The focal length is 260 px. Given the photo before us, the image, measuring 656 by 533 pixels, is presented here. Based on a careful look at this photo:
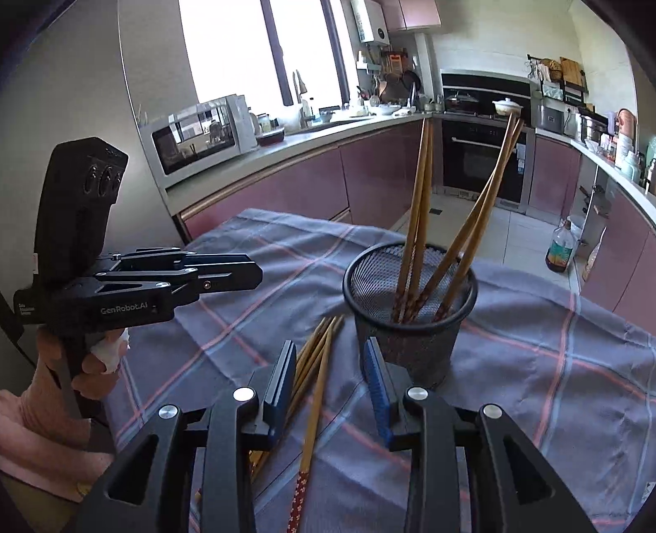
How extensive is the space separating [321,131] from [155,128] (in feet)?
2.289

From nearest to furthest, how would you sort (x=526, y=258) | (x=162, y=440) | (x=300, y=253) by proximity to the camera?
(x=162, y=440) < (x=300, y=253) < (x=526, y=258)

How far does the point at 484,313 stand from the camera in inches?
8.83

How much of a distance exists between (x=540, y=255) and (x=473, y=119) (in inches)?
46.34

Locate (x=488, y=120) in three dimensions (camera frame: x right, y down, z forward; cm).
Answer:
(126.3, -119.5, 148.7)

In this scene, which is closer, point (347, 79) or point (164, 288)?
point (164, 288)

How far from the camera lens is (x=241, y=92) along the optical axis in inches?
47.95

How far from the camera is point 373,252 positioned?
0.189 m

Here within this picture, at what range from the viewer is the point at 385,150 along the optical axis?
52.66 inches

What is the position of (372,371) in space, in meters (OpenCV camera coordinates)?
(0.018, 0.043, 0.096)

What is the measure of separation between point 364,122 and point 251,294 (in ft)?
3.995

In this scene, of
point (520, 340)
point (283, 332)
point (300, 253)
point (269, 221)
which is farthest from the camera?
point (269, 221)

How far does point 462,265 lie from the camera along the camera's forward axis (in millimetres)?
151

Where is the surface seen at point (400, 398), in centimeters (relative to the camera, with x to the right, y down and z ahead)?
(2.5, 4.5, 7.6)

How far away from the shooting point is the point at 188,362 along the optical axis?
0.801 ft

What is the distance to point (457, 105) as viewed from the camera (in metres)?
1.656

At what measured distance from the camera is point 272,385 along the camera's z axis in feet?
0.274

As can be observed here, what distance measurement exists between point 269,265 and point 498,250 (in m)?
1.593

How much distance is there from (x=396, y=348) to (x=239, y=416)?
106 millimetres

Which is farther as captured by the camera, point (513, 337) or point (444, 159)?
point (444, 159)

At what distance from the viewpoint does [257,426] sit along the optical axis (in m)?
0.065

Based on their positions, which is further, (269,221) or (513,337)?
(269,221)

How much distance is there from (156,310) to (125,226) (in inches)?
18.85
